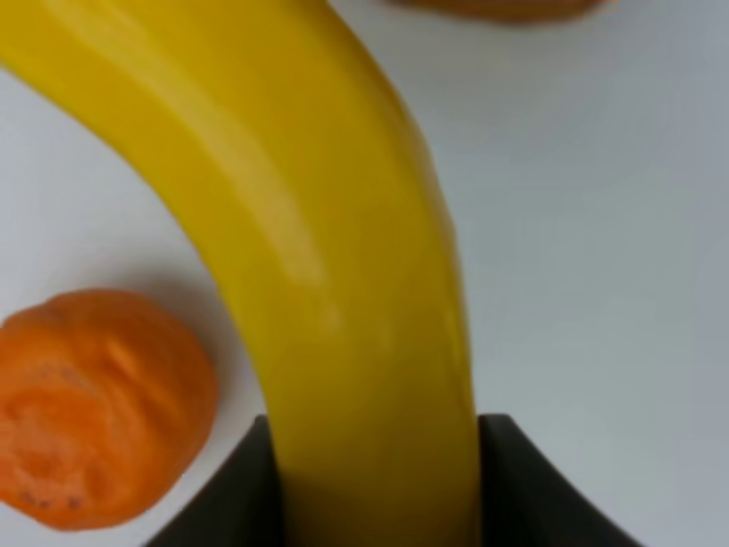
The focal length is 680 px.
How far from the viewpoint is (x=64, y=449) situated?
198 mm

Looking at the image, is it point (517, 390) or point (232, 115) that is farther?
point (517, 390)

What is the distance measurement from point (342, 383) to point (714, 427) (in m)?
0.207

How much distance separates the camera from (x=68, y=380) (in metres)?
0.195

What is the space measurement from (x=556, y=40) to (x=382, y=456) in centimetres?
18.2

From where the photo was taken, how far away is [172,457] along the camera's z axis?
0.210 m

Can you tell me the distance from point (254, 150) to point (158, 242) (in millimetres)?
174

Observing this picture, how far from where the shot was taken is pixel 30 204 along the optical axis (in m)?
0.241

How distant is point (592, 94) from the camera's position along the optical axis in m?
0.229

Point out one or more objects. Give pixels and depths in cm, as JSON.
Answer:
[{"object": "orange", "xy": [91, 406], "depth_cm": 19.6}]

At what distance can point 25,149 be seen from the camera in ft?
0.781

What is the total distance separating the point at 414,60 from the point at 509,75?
3.2 cm

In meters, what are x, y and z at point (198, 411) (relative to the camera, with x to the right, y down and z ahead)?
(-0.052, 0.042, 0.219)

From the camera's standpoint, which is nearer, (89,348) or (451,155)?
(89,348)

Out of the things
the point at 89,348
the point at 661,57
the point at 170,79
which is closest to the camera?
the point at 170,79

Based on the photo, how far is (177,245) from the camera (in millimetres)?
241

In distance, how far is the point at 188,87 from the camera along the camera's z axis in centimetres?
7.6

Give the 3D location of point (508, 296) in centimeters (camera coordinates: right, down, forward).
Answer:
(5.1, 0.6, 24.0)
